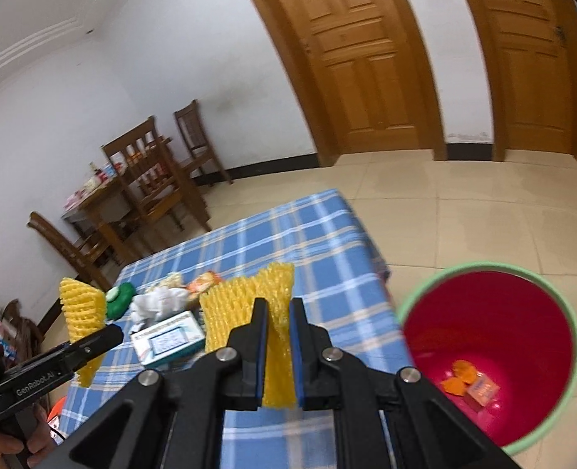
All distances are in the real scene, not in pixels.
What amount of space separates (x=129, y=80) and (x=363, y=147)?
2.68 meters

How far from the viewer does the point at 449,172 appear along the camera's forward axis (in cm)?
133.5

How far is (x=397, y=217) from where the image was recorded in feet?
3.99

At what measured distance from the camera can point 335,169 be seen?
74.18 inches

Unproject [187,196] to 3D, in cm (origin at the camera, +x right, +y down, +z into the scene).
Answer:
(-70.5, -27.3, 168.2)

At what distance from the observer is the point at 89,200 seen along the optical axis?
3.757ft

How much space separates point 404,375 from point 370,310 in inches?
7.76

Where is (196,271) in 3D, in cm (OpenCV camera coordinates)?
(-16.3, 6.5, 43.0)

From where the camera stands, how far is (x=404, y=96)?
149.1 cm

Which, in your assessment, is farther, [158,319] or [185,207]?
[185,207]

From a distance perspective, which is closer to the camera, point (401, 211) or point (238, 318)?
point (238, 318)

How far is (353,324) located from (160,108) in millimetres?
2869

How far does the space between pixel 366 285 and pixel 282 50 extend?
1.79m

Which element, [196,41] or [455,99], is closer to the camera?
[455,99]

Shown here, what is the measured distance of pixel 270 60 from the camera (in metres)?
1.54

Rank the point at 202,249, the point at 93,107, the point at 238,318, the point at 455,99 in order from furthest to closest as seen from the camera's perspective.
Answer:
the point at 93,107
the point at 455,99
the point at 202,249
the point at 238,318

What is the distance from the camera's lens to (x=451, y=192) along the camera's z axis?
3.925 feet

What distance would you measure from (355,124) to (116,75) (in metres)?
2.82

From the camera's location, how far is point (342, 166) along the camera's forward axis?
74.47 inches

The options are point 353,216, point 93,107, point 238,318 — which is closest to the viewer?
point 238,318

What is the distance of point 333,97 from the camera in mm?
1761

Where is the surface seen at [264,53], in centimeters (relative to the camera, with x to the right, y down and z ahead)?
(-15.8, -132.4, 151.1)

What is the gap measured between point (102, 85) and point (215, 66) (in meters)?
1.63
